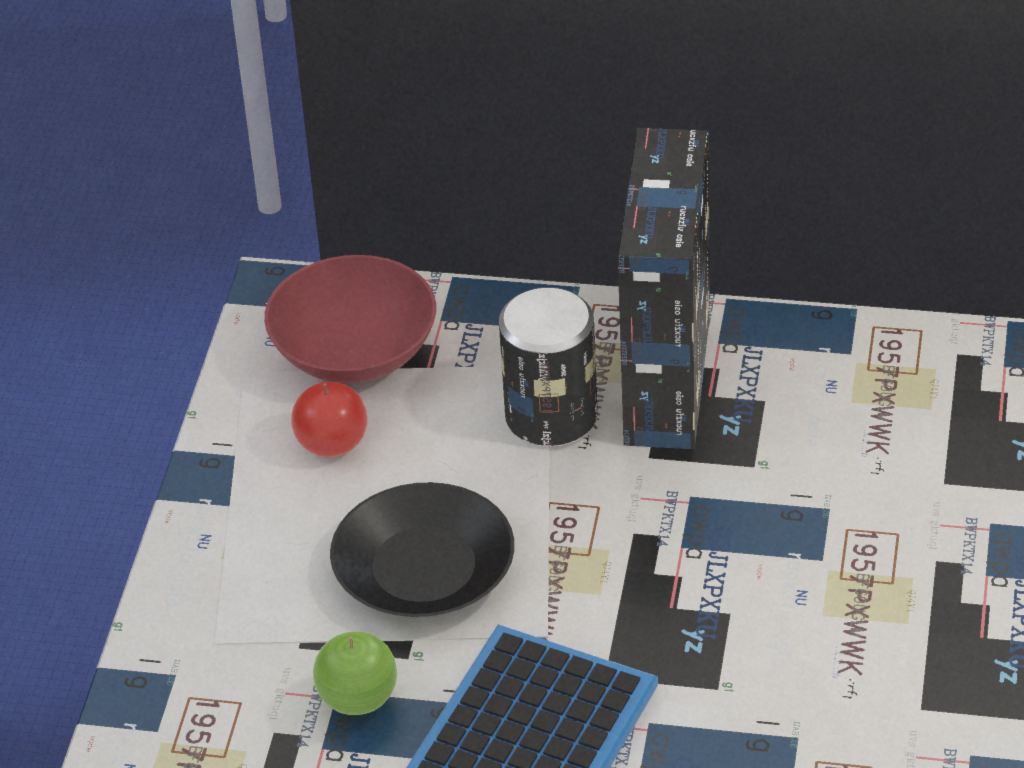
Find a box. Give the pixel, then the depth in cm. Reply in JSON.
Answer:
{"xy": [664, 287], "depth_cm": 237.5}

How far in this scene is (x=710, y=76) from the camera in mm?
2807

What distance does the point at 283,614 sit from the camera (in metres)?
2.38

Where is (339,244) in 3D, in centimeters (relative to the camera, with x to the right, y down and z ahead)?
(-16.5, -13.4, 302.3)

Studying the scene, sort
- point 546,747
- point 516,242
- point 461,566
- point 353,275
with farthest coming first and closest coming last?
point 516,242, point 353,275, point 461,566, point 546,747

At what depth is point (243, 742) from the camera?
229.4 centimetres

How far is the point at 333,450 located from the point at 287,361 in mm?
139

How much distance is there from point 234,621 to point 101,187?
152.6 centimetres

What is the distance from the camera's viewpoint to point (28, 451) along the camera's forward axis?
349.1 cm

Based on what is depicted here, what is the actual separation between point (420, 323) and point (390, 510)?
20.4 cm

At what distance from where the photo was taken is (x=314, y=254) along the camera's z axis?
371.0cm

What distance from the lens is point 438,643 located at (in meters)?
2.35

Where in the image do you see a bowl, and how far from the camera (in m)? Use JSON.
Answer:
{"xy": [350, 317], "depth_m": 2.613}

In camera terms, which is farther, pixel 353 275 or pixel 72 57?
pixel 72 57

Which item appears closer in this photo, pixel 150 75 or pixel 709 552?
pixel 709 552

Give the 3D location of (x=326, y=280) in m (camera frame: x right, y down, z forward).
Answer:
(-0.154, -0.086, 2.609)

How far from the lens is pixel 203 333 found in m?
3.62

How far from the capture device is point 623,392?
8.059 ft

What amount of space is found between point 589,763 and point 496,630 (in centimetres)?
14.8
